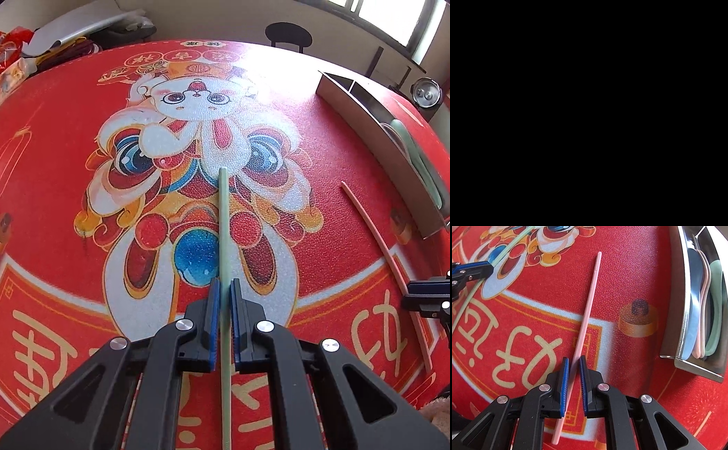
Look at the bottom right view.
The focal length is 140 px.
Which is at less depth: the pink plastic chopstick located at (587, 309) or the spot at pixel (687, 319)? Format: JSON Answer: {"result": "spot at pixel (687, 319)"}
How far away from the viewer does the spot at pixel (567, 321) sit (m)? Format: JSON Answer: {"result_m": 0.132}
Has the spot at pixel (496, 292) got more than 0.3 metres of space between it and the camera? Format: JSON Answer: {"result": false}
How far is the spot at pixel (510, 403) from me, looking through this camera (m)? Format: JSON Answer: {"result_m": 0.060}
